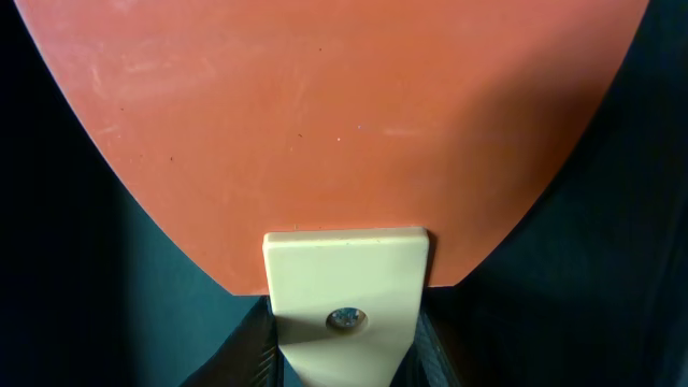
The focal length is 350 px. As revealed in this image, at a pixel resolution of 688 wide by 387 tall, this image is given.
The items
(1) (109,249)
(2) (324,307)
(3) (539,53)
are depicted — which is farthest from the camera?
(1) (109,249)

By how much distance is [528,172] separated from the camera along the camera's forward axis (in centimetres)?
6.6

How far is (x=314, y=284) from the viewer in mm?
74

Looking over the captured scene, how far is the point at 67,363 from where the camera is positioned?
0.487 feet

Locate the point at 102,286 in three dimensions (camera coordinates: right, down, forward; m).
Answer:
(-0.097, 0.038, 0.141)

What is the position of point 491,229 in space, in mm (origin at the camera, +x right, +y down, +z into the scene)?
(31, 8, 72)

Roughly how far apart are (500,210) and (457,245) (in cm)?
1.1

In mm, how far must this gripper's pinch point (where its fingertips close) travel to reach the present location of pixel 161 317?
89

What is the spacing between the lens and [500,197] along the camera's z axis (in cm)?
6.8

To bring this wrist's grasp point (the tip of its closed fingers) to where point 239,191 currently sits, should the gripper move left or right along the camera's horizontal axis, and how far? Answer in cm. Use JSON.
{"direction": "left", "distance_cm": 1.9}

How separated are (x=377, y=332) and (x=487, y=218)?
0.037 m

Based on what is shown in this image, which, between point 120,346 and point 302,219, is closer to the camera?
point 302,219

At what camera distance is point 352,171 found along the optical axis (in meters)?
0.064

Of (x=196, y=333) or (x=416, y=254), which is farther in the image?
(x=196, y=333)

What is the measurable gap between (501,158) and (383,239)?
27 mm

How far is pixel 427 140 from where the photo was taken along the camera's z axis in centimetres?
6.1

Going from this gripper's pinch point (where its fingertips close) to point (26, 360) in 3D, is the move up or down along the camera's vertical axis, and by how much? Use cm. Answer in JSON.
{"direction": "down", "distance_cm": 3.6}

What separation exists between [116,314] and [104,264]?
0.022 meters

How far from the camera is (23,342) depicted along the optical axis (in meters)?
0.143

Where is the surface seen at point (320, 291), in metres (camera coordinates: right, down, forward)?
(-0.004, 0.021, 0.075)

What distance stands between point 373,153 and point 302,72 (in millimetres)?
18

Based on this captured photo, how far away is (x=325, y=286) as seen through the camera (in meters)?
0.074

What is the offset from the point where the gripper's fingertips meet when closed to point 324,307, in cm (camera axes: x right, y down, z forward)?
(-0.4, -0.9, -1.7)

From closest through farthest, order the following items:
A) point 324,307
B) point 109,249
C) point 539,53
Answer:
point 539,53, point 324,307, point 109,249

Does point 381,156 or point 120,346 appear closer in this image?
point 381,156

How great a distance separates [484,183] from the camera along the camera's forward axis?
0.066 m

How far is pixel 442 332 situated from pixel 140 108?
0.223 feet
